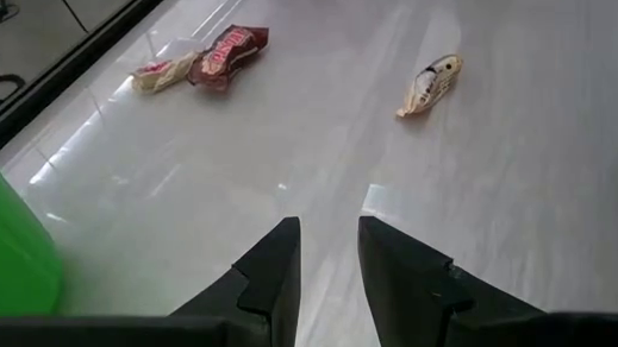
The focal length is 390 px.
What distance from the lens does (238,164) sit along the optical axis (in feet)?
0.989

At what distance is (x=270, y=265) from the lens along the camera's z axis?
0.074m

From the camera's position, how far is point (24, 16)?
249.3 cm

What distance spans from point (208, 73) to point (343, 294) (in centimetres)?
22.7

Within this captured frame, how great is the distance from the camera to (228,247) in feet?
0.843

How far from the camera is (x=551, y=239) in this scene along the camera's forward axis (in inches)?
9.69

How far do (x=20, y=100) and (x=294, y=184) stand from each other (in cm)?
28.4

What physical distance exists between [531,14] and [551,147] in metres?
0.180

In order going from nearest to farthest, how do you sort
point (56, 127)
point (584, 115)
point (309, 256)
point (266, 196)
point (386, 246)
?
1. point (386, 246)
2. point (309, 256)
3. point (266, 196)
4. point (584, 115)
5. point (56, 127)

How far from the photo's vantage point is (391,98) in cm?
33.5

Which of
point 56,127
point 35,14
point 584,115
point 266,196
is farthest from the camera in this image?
point 35,14

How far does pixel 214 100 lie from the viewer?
0.350 meters

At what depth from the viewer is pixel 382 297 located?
86 millimetres

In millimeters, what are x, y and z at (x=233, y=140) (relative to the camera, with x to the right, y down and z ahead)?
(-62, -27, 317)

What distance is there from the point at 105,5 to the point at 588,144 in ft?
9.489

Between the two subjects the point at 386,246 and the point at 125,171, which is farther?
the point at 125,171

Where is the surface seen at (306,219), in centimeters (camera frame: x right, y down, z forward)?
(-0.2, 3.2, 26.6)

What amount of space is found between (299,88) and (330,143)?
0.074 meters

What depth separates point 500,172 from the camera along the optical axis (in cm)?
28.0

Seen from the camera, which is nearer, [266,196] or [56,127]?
[266,196]

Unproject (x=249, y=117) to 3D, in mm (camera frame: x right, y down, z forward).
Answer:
(-52, -49, 333)

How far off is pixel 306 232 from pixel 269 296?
7.81 inches

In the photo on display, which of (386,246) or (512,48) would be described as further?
(512,48)
